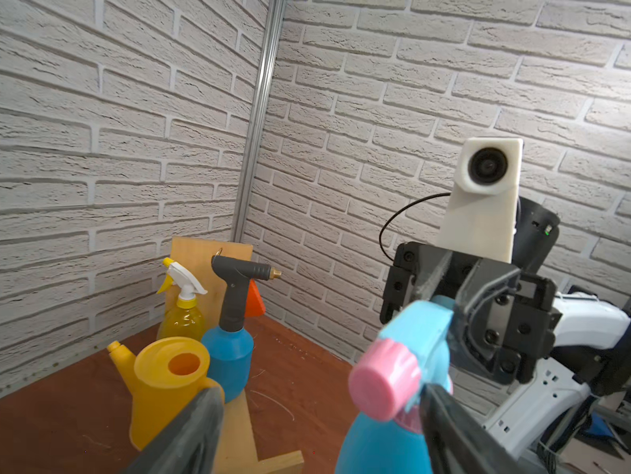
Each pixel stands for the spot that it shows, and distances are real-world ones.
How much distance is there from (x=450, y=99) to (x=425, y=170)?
15.2 cm

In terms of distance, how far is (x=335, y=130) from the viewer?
2.437 feet

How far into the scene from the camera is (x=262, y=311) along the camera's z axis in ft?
1.491

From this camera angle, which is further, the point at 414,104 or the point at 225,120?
the point at 225,120

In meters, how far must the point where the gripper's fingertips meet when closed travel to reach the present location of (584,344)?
0.436

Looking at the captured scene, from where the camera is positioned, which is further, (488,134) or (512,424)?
(488,134)

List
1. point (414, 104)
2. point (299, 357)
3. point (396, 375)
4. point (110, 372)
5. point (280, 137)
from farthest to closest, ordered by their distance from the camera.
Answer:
point (280, 137)
point (299, 357)
point (414, 104)
point (110, 372)
point (396, 375)

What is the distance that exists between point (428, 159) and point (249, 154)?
1.742 ft

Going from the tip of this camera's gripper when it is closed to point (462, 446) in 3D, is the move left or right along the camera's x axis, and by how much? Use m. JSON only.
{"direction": "right", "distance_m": 0.035}

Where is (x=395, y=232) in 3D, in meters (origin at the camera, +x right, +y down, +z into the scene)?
(0.217, -0.011, 0.712)

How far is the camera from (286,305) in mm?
912

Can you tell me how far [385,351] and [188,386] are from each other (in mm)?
363

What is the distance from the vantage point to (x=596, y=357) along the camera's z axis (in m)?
0.359

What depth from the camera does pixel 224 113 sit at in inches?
28.91

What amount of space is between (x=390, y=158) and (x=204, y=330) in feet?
1.871

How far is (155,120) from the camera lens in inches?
22.82

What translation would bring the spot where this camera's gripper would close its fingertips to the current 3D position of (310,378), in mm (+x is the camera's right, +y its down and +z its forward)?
(-16, 285, 577)

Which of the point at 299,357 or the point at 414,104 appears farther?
the point at 299,357

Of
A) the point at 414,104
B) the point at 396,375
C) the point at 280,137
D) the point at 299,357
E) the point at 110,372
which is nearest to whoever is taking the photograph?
the point at 396,375

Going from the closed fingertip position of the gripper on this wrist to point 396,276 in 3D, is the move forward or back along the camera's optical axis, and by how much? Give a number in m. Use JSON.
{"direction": "forward", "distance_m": 0.105}

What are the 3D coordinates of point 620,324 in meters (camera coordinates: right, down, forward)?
(0.402, 0.107, 0.334)

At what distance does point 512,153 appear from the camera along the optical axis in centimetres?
15.4

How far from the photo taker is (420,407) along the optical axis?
92 millimetres

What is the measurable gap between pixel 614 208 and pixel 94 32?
987mm

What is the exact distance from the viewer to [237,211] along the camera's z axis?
0.903 metres

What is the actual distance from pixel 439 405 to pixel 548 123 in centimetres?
68.9

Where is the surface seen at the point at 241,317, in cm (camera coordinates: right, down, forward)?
(-12.4, 12.8, 44.9)
